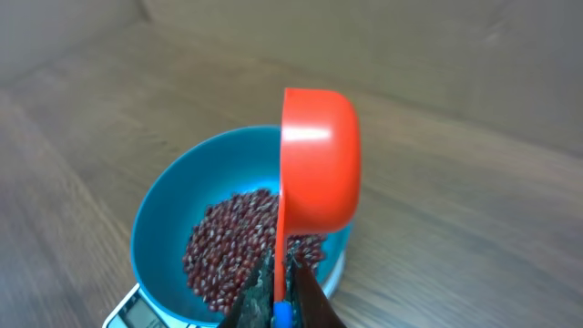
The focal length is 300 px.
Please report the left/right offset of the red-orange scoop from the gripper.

Right 1.1 centimeters

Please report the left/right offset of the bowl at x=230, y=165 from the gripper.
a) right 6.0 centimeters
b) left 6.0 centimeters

b

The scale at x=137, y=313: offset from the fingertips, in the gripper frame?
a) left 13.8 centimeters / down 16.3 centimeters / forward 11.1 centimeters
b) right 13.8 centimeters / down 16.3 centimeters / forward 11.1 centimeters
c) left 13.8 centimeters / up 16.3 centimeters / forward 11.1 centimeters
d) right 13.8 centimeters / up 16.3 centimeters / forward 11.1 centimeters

a

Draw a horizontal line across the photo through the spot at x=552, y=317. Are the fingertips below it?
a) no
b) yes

a

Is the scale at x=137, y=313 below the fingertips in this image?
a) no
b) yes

b

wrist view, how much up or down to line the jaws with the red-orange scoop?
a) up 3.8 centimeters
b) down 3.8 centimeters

a

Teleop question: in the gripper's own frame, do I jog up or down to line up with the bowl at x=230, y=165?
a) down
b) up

a

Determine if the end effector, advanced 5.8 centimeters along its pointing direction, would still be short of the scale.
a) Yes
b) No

a

